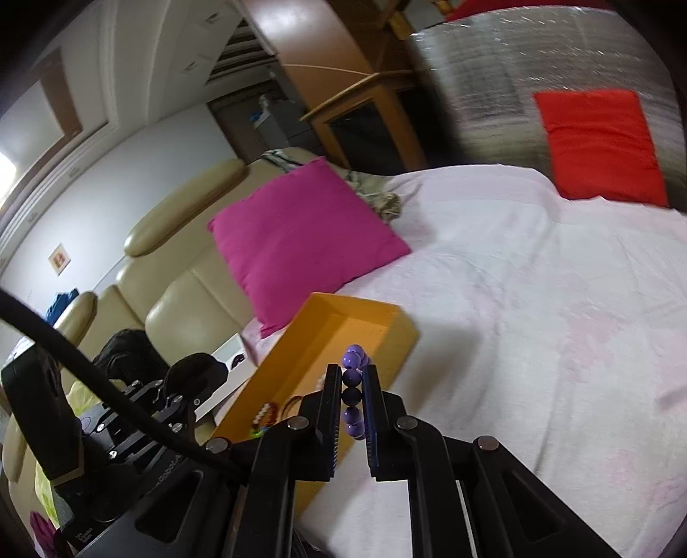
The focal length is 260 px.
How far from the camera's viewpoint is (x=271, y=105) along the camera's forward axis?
10.788 feet

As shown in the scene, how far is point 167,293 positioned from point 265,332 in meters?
0.331

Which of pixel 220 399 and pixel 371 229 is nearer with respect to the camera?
pixel 220 399

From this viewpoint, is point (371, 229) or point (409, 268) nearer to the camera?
point (409, 268)

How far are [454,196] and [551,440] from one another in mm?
549

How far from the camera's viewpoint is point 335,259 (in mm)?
555

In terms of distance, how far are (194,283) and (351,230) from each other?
44.0 centimetres

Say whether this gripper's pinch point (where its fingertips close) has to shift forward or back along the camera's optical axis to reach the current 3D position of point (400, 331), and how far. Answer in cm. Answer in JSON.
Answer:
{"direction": "forward", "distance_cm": 19.3}

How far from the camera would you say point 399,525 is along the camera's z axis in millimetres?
192

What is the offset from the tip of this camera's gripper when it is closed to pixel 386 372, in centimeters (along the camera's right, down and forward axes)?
(4.6, 4.9, 18.5)

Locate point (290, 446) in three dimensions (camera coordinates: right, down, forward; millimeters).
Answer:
(-17, 42, 68)

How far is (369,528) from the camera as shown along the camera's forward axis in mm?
203

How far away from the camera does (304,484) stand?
0.252 m

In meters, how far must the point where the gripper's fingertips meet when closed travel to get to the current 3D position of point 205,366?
0.111

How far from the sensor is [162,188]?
9.811ft

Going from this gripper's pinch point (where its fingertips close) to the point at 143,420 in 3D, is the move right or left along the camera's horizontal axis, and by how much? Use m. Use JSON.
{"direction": "left", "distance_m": 0.048}

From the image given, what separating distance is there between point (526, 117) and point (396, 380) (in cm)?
95.3

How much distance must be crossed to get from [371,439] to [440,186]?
0.670 m

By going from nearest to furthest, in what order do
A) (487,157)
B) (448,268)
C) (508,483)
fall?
(508,483) < (448,268) < (487,157)

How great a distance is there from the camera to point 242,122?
3565 mm

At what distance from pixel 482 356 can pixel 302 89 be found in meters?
1.150

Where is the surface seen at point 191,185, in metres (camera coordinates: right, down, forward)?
(-0.514, -0.386, 0.695)

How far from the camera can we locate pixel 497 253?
1.392 ft

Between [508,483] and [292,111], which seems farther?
[292,111]

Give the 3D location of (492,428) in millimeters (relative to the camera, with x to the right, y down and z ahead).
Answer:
(152, 132, 225)

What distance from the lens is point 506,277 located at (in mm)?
367

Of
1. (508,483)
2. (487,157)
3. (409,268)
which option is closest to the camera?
(508,483)
